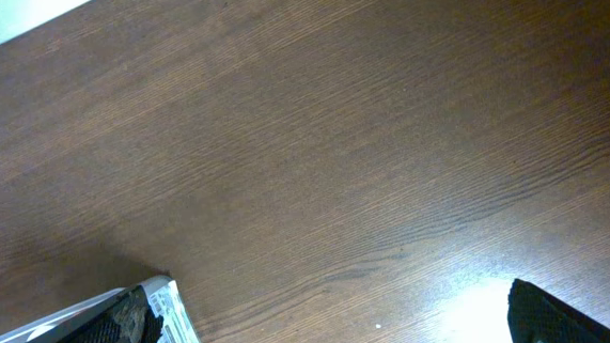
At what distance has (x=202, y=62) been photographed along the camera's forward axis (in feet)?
1.322

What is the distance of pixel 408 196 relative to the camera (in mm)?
387

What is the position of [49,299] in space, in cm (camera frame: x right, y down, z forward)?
(-29.6, 14.9, 40.5)

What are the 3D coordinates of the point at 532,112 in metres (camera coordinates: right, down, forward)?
(0.257, -0.066, 0.382)

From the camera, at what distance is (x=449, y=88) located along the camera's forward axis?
38.7 centimetres

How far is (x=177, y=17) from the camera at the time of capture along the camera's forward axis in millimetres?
406

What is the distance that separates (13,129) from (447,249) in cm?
52.0

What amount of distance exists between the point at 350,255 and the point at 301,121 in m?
0.162

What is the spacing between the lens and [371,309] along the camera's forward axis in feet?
1.267

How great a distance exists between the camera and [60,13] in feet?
1.355

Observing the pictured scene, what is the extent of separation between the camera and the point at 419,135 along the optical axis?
0.388 metres

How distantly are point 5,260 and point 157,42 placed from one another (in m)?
0.309

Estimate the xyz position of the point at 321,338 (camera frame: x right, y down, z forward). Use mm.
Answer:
(18, 189, 388)

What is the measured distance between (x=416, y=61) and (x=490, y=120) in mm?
107

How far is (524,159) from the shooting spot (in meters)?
0.381

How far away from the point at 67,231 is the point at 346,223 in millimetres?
323

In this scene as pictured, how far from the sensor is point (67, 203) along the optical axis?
0.406 meters

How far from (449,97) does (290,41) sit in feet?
0.629
